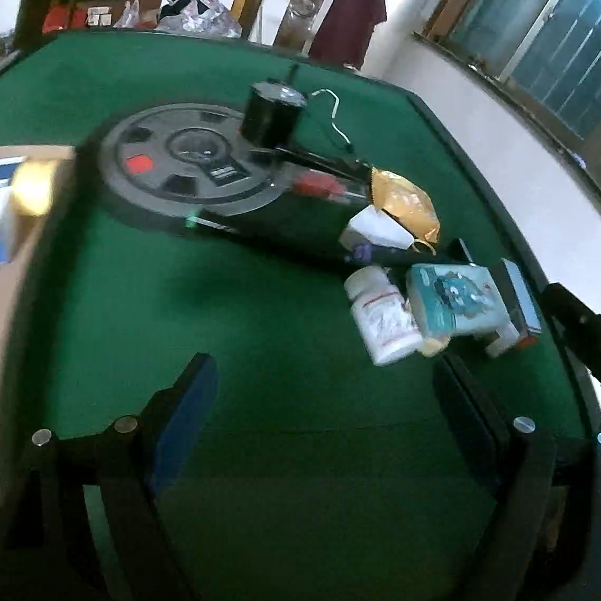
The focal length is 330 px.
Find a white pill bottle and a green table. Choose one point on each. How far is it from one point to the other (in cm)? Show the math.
White pill bottle: pixel (382, 315), depth: about 19.6 cm
Green table: pixel (269, 328), depth: about 19.2 cm
Difference across the image: about 6.9 cm
Depth difference = 19.6 - 19.2 = 0.4 cm
Distance = sqrt(difference across the image^2 + depth difference^2) = sqrt(6.9^2 + 0.4^2) = 6.9 cm
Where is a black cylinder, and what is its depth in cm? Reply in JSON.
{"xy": [271, 111], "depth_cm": 27.7}
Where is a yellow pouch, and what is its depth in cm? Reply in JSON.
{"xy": [403, 203], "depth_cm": 27.9}
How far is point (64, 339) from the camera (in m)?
0.134
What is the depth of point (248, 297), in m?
0.199
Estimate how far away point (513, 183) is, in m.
1.065
